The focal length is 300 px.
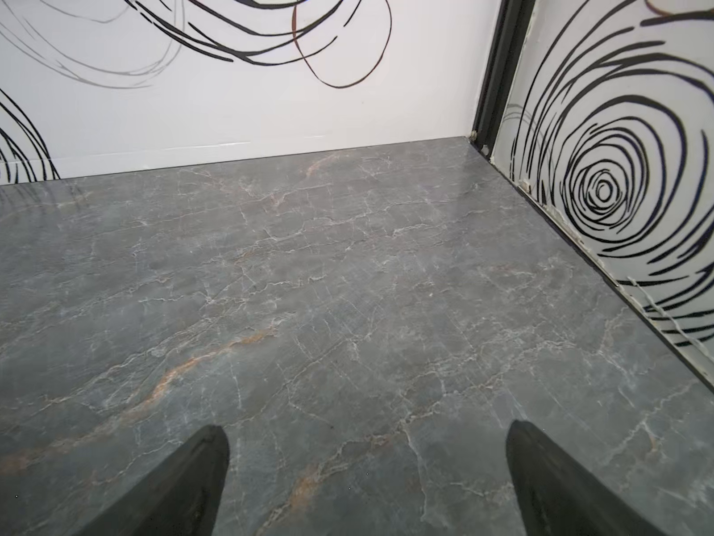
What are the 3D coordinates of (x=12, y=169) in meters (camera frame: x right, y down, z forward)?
(-0.463, -0.124, 0.416)

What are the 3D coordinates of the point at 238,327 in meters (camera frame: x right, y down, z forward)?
(-0.088, 0.042, 0.228)

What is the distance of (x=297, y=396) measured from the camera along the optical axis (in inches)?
7.53

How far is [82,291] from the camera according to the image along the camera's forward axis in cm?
25.8

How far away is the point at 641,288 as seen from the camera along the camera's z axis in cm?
27.7

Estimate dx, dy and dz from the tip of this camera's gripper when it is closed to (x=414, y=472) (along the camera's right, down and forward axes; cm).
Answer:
(3.0, 5.3, 6.6)

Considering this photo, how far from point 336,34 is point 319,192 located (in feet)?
0.631

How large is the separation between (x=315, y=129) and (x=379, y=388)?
0.366 meters

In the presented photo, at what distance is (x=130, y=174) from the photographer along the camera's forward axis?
38.9 cm

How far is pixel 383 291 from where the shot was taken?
0.808 feet

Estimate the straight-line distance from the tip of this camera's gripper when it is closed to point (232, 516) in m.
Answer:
0.108

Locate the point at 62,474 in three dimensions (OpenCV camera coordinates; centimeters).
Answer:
(-15.9, 10.5, 16.8)

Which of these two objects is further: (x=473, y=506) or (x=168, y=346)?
(x=168, y=346)

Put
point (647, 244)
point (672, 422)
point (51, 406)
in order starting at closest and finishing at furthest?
point (672, 422) < point (51, 406) < point (647, 244)

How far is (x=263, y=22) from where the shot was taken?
0.356m

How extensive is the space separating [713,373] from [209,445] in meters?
0.353

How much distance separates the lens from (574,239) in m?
0.343

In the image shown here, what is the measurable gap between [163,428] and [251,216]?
0.647ft

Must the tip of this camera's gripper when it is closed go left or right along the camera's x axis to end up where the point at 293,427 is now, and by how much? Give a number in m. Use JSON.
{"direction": "left", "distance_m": 0.039}

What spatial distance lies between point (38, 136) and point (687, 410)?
691 millimetres

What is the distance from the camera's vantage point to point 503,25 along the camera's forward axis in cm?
37.9

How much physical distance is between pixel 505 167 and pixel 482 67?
0.136m

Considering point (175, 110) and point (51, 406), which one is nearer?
point (51, 406)

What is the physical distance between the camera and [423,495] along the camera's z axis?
0.154 m

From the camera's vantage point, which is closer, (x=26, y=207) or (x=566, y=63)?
(x=566, y=63)

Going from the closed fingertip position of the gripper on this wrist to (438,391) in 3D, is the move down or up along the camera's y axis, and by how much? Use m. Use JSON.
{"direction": "down", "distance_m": 0.023}

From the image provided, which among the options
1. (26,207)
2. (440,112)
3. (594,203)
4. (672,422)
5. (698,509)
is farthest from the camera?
(440,112)
